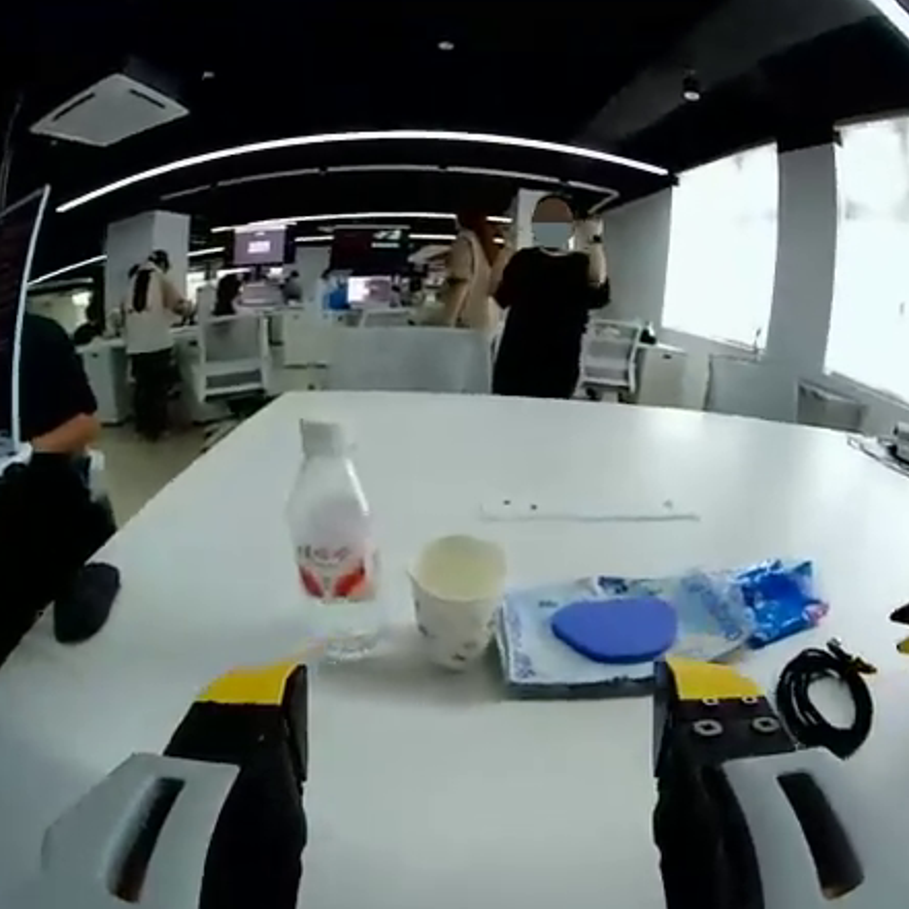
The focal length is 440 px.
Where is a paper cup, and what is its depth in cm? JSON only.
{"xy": [456, 574], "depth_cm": 28.2}
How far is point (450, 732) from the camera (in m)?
0.24
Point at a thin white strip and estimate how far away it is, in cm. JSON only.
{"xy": [365, 135], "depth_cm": 320.4}
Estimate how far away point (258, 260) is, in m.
2.97
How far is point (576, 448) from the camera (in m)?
0.75
